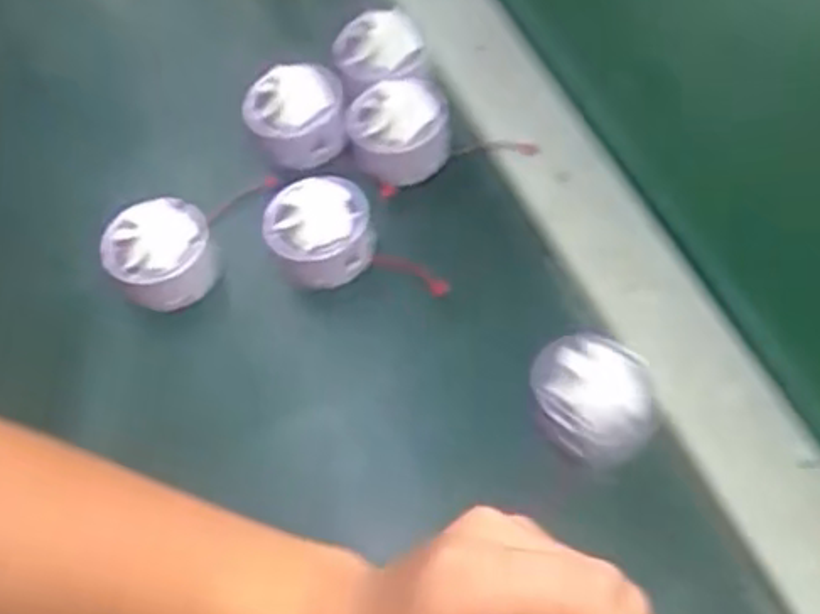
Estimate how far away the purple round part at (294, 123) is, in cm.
49.6
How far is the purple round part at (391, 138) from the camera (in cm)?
49.3
